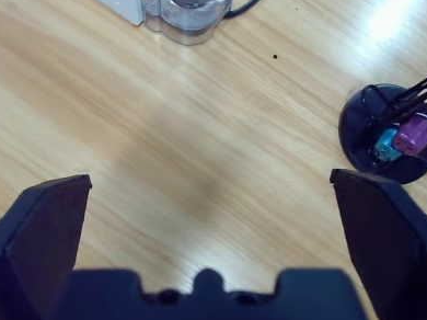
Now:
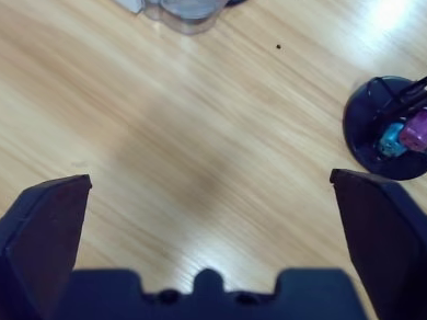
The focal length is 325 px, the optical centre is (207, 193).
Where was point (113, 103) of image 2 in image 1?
[115, 111]
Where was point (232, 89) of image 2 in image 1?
[231, 97]
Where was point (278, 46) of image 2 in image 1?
[275, 56]
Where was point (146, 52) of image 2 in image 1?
[147, 62]
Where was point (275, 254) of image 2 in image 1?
[274, 257]
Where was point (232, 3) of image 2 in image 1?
[230, 15]
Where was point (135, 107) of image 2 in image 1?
[136, 115]
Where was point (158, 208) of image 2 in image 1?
[159, 213]
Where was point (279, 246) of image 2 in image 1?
[278, 249]
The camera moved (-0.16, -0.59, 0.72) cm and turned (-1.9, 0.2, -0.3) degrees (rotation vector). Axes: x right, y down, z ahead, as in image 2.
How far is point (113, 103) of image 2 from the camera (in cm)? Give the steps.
Same point in image 1: (115, 111)
Lens distortion: small
Without the rotation = (115, 111) rotated by (1.9, -0.2, 0.3) degrees = (113, 99)
Parallax in y = 99 - 103 = -4 px, too small to triangulate
Depth by eye: about 31.4 cm
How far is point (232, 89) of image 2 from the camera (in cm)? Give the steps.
Same point in image 1: (231, 97)
Lens distortion: small
Without the rotation = (231, 97) rotated by (1.9, -0.2, 0.3) degrees = (231, 85)
Parallax in y = 85 - 89 = -4 px, too small to triangulate
Depth by eye: about 33.1 cm
